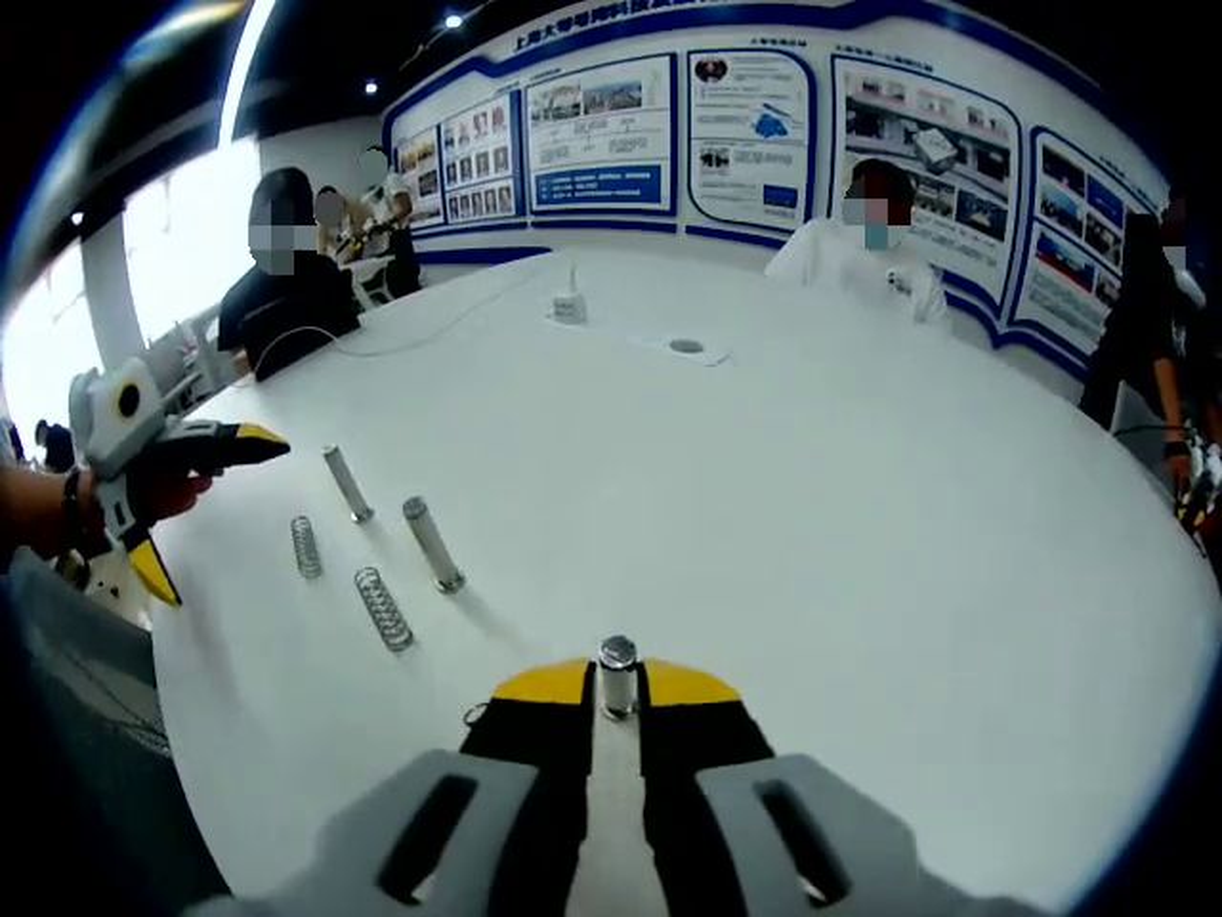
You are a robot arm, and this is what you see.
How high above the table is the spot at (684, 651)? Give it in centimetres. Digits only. 0.0
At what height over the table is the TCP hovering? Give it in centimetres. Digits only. 4.4
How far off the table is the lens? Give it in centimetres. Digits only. 17.2
